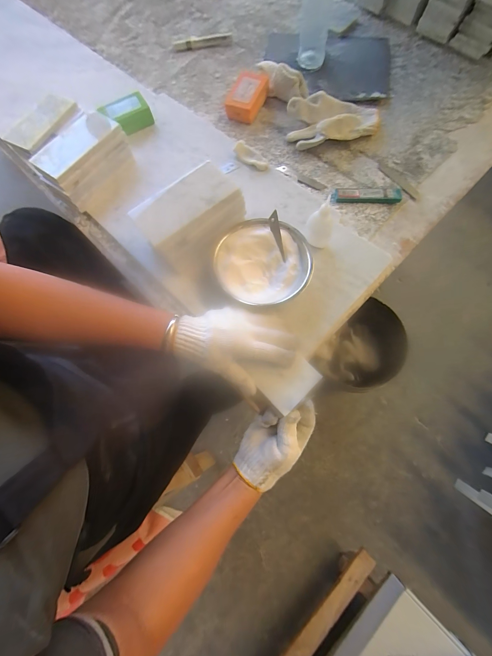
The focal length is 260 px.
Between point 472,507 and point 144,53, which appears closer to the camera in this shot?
point 144,53

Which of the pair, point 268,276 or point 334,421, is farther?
point 334,421

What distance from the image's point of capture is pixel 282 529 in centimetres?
105.7

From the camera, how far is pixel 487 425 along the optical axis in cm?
98.0

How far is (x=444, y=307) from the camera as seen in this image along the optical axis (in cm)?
123.0

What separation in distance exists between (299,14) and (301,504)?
1.592 metres

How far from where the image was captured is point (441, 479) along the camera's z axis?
3.343ft

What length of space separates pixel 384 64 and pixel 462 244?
108.7 cm

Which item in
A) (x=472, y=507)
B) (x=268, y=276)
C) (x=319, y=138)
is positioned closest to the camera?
(x=268, y=276)

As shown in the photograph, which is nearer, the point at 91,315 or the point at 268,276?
the point at 91,315

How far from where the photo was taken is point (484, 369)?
1106 millimetres

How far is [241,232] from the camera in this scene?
40.9 centimetres

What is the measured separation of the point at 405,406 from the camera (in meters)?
1.106

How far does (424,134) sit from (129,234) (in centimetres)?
60.8

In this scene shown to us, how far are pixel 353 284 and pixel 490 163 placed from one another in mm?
391

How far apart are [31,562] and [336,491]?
3.841 feet

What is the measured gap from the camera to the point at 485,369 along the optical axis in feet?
3.634

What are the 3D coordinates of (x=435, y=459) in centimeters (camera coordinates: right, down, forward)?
(79.7, 55.3, 105.0)

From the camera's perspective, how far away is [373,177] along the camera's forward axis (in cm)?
48.9

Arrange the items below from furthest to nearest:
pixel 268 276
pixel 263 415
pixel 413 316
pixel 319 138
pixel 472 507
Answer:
pixel 413 316 → pixel 472 507 → pixel 319 138 → pixel 268 276 → pixel 263 415

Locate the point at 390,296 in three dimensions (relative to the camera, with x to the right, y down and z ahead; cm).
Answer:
(72.2, -15.6, 126.5)

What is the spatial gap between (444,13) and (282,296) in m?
0.753

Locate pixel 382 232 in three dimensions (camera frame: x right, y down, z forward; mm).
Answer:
(243, -170, 454)
